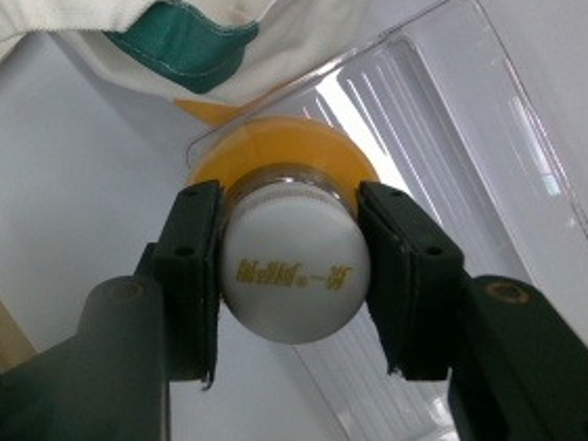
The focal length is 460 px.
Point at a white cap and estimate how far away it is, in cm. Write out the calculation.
Position in the image: (296, 272)
Edges: (295, 182), (295, 341)
Size in the image = 341 − 182 = 159 px
Physical size ≈ 3.1 cm
Distance = focal length × physical size / size in the image = 460 × 3.1 / 159 = 9.0 cm
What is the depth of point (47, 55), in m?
0.284
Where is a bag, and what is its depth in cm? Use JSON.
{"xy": [199, 17], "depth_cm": 16.3}
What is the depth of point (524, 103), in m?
0.289
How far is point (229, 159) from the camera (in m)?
0.124
